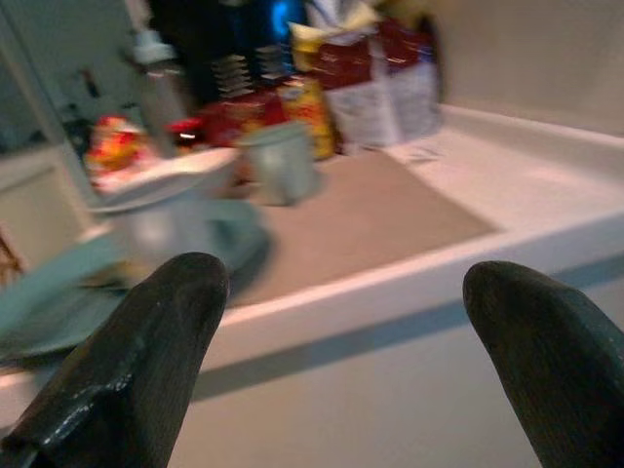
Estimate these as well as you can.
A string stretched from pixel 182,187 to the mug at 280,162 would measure 16.2 centimeters.
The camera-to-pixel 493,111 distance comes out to 47.5 centimeters.
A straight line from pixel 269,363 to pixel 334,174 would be 29.0 centimeters long.
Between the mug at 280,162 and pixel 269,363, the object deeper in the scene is the mug at 280,162.
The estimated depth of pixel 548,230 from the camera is 27.2 centimeters.
